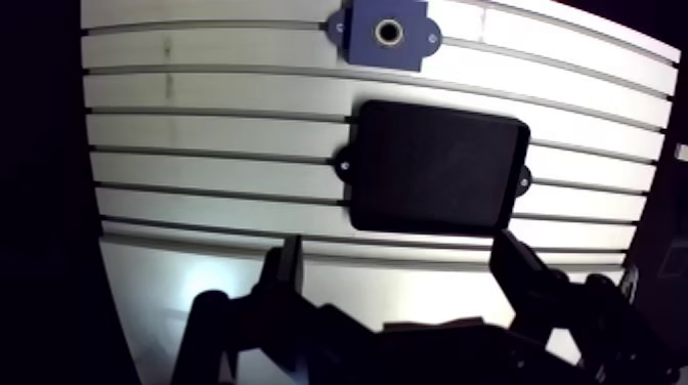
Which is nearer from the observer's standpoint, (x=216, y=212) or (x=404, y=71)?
(x=404, y=71)

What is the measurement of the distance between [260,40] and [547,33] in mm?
325

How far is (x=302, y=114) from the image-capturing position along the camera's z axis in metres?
0.43

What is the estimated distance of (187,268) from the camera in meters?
0.49

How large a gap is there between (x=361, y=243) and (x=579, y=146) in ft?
1.03

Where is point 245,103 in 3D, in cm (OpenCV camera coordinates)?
(-9.2, -10.2, 41.7)

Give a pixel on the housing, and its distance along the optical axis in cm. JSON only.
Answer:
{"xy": [387, 32], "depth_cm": 36.4}

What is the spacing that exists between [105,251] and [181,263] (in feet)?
0.39

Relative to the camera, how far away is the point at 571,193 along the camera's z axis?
454 mm

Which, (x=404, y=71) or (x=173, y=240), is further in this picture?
(x=173, y=240)

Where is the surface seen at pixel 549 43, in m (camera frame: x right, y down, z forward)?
(0.255, -0.177, 0.378)

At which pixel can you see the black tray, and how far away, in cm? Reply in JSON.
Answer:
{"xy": [435, 169], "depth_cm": 43.7}

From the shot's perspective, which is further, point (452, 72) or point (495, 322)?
point (495, 322)

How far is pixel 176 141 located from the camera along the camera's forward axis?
0.43 meters

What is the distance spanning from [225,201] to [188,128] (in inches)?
3.88

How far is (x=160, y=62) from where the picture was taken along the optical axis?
15.62 inches

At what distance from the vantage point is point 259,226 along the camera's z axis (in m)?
0.48

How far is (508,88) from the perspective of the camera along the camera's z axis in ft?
1.32

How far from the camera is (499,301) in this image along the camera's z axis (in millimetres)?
512
